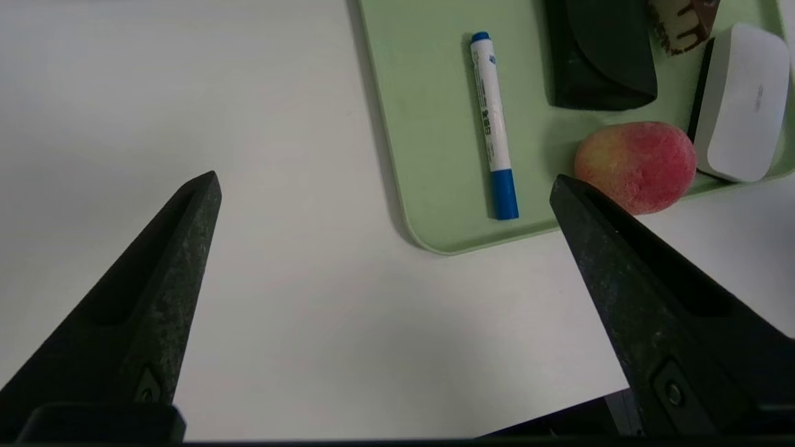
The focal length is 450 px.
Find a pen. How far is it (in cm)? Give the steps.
Location: (480, 43)
Edges: (479, 32), (507, 219)
Apparent size = √((507 − 479)² + (219 − 32)²) = 189 px
Actual size ≈ 14.3 cm
Distance from the camera = focal length × actual size / apparent size = 450 × 14.3 / 189 = 34.0 cm
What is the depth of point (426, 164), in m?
0.34
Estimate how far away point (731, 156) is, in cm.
35.8
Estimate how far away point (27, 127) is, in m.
0.29
